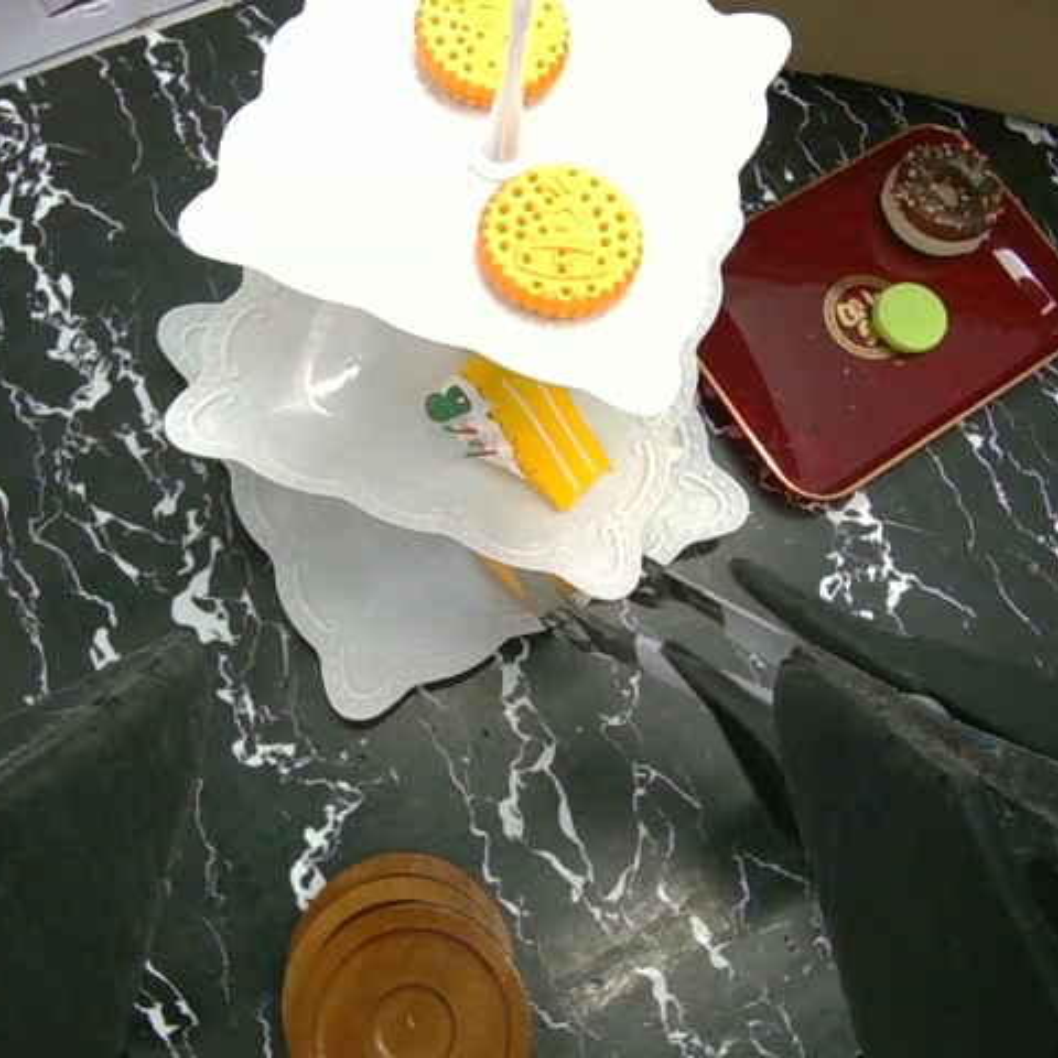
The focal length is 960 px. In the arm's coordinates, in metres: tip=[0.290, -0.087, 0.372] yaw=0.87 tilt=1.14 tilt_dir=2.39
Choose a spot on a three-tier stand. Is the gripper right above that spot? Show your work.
Three-tier stand: at (360, 175)
Spot straight below the gripper: (422, 752)
Gap right in the picture: about -0.030 m
Gap up in the picture: about 0.150 m
Picture right, in the arm's axes = (cos(yaw), sin(yaw)) = (cos(0.87), sin(0.87)) = (0.645, 0.764)
Picture up, in the arm's axes = (-sin(yaw), cos(yaw)) = (-0.764, 0.645)
Move = gap right * picture right + gap up * picture up = -0.030 * (0.645, 0.764) + 0.150 * (-0.764, 0.645) = (-0.134, 0.074) m
Goal = tip + move = (0.290, -0.087) + (-0.134, 0.074) = (0.156, -0.013) m
Length of the move = sqrt((-0.134)^2 + 0.074^2) = 0.153 m
Lined up (within 0.02 m)? 0.153 >= 0.02, so no
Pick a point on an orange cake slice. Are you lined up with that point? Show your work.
Orange cake slice: at (563, 457)
Spot straight below the gripper: (422, 752)
Gap right in the picture: about 0.049 m
Gap up in the picture: about 0.109 m
Picture right, in the arm's axes = (cos(yaw), sin(yaw)) = (cos(0.87), sin(0.87)) = (0.645, 0.764)
Picture up, in the arm's axes = (-sin(yaw), cos(yaw)) = (-0.764, 0.645)
Move = gap right * picture right + gap up * picture up = 0.049 * (0.645, 0.764) + 0.109 * (-0.764, 0.645) = (-0.052, 0.108) m
Goal = tip + move = (0.290, -0.087) + (-0.052, 0.108) = (0.238, 0.021) m
Length of the move = sqrt((-0.052)^2 + 0.108^2) = 0.120 m
Lined up (within 0.02 m)? 0.120 >= 0.02, so no
